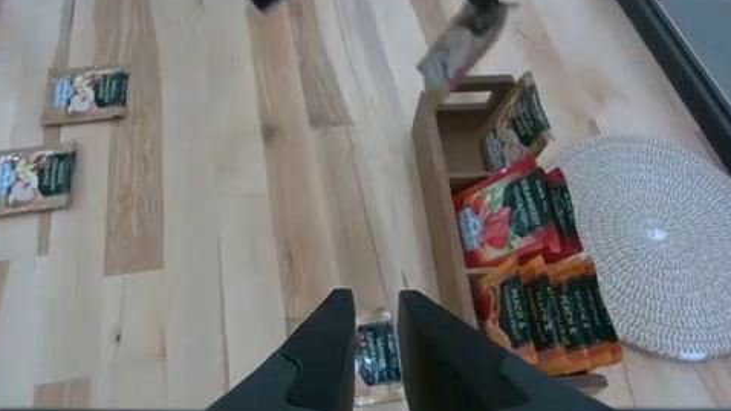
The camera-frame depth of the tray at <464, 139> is 447 millimeters.
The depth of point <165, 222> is 389 millimeters.
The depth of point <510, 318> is 312 millimeters.
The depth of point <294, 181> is 419 millimeters.
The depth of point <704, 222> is 422 millimeters.
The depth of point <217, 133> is 436 millimeters.
